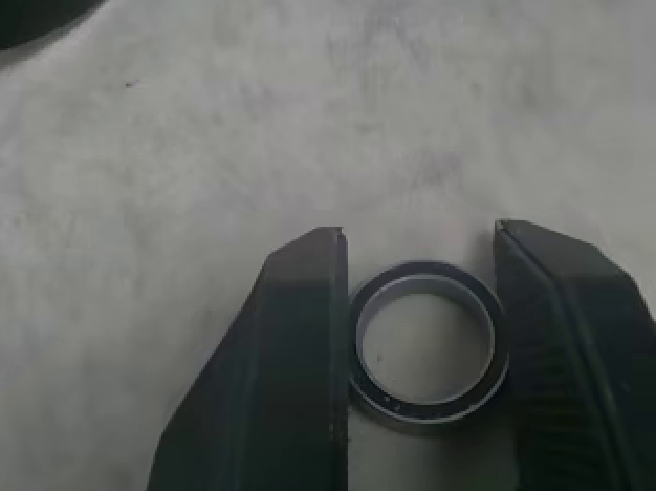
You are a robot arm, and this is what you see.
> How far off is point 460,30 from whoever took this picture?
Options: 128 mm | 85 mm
128 mm
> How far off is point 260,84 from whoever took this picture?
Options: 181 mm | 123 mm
123 mm
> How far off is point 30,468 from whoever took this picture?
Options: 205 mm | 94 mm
94 mm
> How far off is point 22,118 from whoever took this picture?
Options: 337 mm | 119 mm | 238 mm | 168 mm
119 mm
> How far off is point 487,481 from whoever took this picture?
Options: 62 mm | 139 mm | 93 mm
93 mm
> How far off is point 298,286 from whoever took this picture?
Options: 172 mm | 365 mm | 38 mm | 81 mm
81 mm
